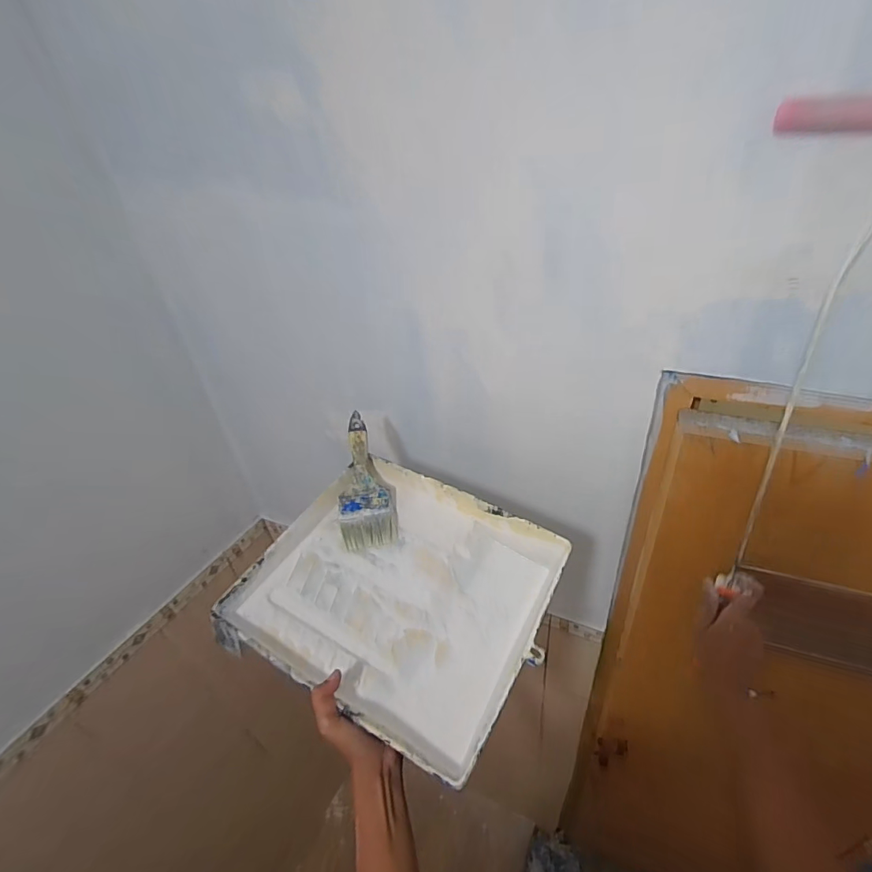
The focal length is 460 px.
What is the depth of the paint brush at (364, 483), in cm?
66.4
